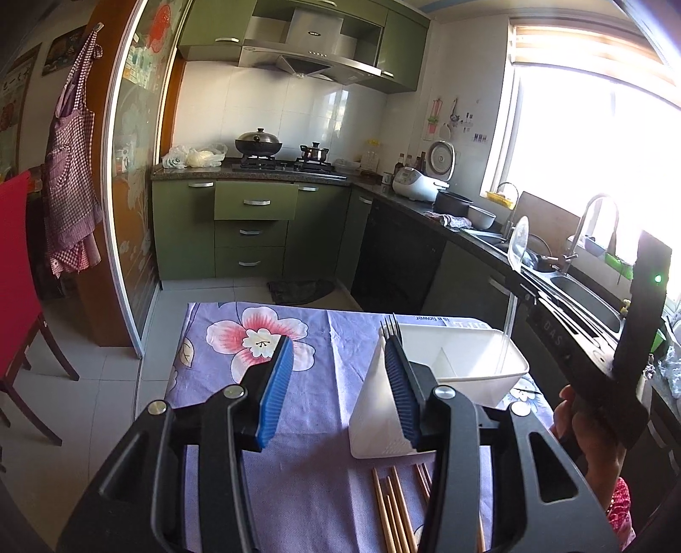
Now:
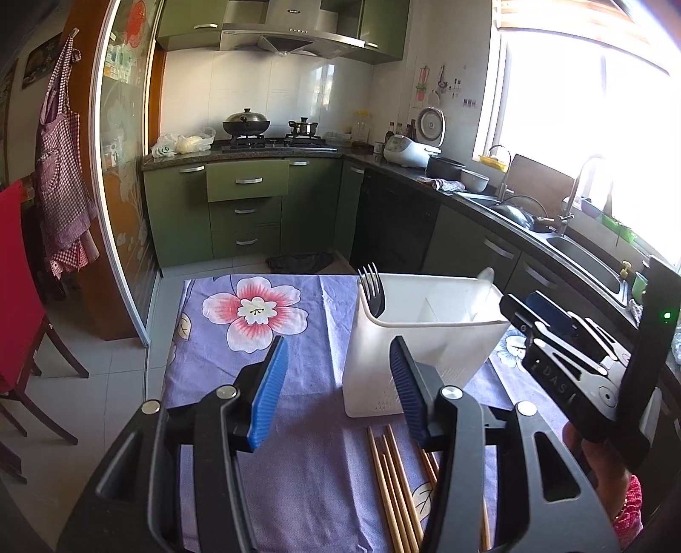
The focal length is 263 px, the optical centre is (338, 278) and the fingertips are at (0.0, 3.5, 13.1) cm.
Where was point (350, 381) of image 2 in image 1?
[358, 424]
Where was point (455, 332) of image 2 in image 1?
[471, 385]
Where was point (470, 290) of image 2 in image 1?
[486, 340]
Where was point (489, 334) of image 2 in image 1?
[501, 385]
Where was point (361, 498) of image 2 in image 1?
[364, 536]
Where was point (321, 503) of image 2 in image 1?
[324, 541]
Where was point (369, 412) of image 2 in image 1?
[375, 454]
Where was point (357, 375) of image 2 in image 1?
[365, 417]
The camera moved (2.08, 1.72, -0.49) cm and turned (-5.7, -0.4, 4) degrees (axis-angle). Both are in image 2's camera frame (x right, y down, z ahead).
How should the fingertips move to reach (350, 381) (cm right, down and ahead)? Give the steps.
Same point in image 1: (358, 424)
Lens distortion: too large to triangulate
Depth ≈ 23.5 cm
Right of the camera ≈ 1.1 cm
Down from the camera ≈ 9.8 cm
From the fingertips = (right, down, depth) - fingertips = (1.1, 9.8, 23.5) - (0.0, 3.5, 13.1) = (1.1, 6.3, 10.4) cm
Would closing now pinch that exact spot? no
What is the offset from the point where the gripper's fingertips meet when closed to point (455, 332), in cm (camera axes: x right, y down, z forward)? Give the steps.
Same point in image 1: (471, 385)
Lens distortion: too large to triangulate
Depth ≈ 18.6 cm
Right of the camera ≈ 9.1 cm
Down from the camera ≈ 4.2 cm
From the fingertips = (right, down, depth) - fingertips = (9.1, 4.2, 18.6) - (0.0, 3.5, 13.1) = (9.1, 0.7, 5.5) cm
Would closing now pinch that exact spot? no
